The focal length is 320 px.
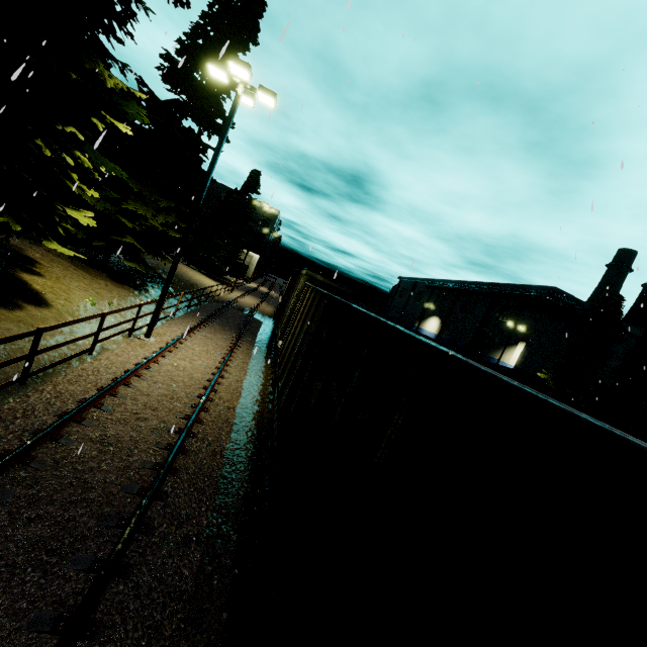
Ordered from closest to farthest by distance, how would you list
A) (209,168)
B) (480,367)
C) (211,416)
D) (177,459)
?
(480,367) < (177,459) < (211,416) < (209,168)

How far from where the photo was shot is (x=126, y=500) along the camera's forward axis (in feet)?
17.1

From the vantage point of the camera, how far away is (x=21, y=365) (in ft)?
24.0

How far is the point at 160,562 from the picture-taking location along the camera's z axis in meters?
4.51

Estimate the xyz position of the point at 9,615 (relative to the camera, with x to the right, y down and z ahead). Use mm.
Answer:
(-3256, 3025, 3355)

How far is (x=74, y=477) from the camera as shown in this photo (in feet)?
17.1

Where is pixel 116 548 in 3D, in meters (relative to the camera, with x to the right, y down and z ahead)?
(-2.69, 2.93, 4.21)

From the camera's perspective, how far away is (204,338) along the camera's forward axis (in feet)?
50.3

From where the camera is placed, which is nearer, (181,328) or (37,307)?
(37,307)

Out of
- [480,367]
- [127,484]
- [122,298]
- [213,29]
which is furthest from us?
[213,29]

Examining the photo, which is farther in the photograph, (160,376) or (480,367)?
(160,376)

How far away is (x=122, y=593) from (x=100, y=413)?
4069mm

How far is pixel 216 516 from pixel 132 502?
1405 millimetres

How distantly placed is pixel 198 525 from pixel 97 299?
36.7ft

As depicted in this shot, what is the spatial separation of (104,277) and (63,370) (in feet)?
30.6

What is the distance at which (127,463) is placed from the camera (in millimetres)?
5973

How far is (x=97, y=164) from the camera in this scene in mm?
10422

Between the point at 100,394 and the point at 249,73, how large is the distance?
10481mm

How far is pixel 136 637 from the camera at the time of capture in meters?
3.63

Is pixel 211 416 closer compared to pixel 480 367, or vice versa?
pixel 480 367

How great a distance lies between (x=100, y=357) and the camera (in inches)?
377

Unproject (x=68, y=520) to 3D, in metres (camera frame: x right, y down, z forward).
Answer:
(-3.58, 2.76, 4.54)

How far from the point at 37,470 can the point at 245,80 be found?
12111mm
